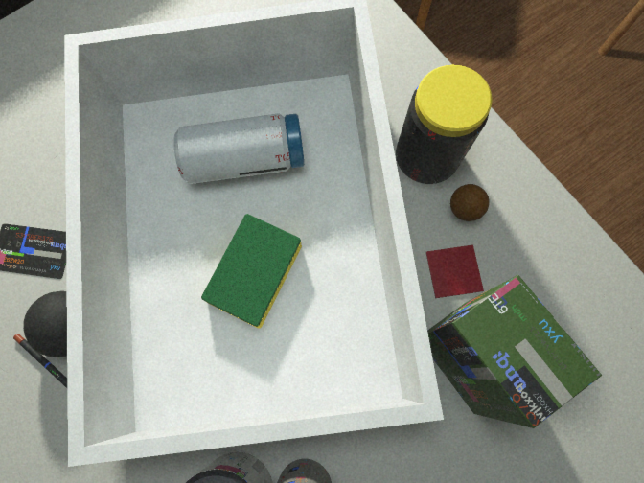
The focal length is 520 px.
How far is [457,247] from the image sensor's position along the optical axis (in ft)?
1.872

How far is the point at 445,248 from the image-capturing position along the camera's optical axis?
1.880 ft

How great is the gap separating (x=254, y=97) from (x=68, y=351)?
350 millimetres

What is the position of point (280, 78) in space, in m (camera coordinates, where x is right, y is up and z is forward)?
(-0.049, 0.192, 0.611)

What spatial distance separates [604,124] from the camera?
5.282 feet

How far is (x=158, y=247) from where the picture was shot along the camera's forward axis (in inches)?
22.51

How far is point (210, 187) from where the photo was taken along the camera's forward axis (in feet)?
1.934

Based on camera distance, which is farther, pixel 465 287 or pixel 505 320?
pixel 465 287

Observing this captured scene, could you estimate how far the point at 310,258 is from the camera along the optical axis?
568 millimetres

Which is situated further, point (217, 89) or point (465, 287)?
point (217, 89)

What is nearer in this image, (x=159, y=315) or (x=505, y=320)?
(x=505, y=320)

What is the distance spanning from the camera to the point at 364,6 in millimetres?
511

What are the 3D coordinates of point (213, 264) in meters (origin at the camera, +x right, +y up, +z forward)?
(-0.119, -0.025, 0.567)

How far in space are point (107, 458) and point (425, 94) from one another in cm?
40.8

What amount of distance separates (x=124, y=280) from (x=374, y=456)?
31.5 cm

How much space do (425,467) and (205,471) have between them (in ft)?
0.730

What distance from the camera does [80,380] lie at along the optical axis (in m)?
0.423
